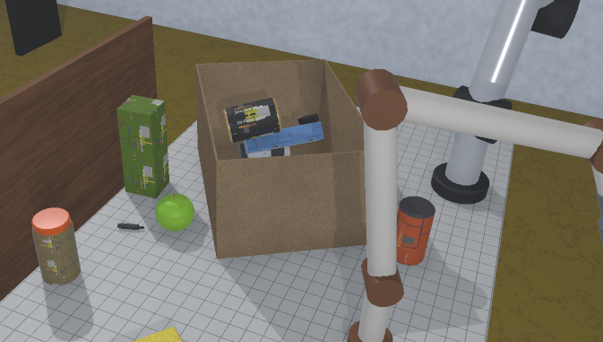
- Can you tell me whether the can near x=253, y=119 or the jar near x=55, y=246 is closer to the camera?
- The jar
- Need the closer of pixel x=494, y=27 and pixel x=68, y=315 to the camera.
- Pixel x=68, y=315
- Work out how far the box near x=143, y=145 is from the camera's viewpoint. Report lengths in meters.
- 1.22 meters
